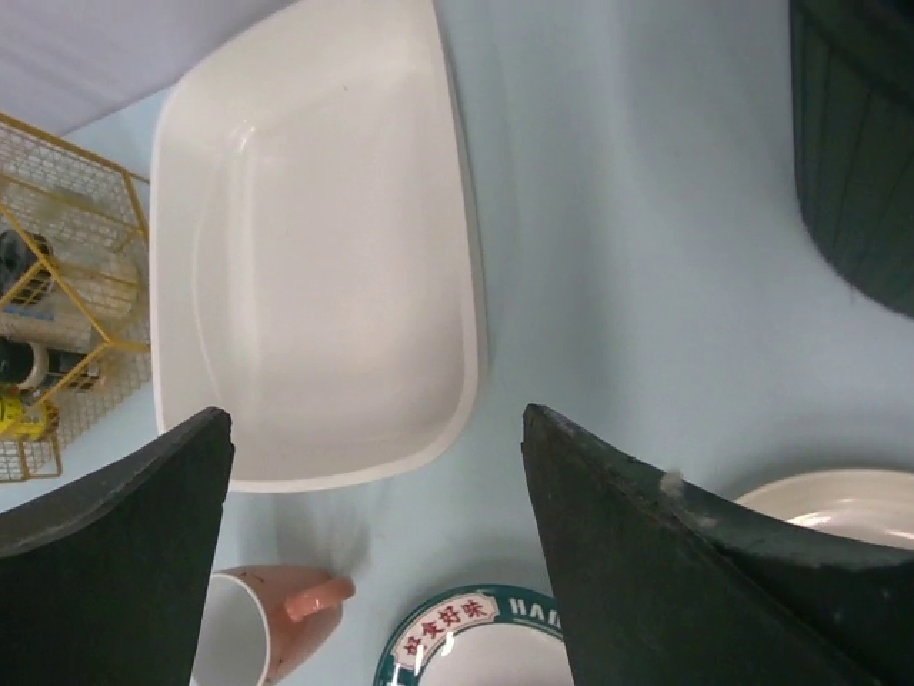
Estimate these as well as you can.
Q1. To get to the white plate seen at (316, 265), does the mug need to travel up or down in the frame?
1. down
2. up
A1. 2

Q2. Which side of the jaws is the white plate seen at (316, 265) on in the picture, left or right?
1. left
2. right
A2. 1

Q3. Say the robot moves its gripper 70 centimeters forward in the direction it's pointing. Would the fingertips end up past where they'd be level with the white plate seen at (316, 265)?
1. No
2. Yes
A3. 2

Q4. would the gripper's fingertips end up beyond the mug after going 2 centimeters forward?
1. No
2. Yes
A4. 1

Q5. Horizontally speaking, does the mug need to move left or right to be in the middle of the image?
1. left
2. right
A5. 2

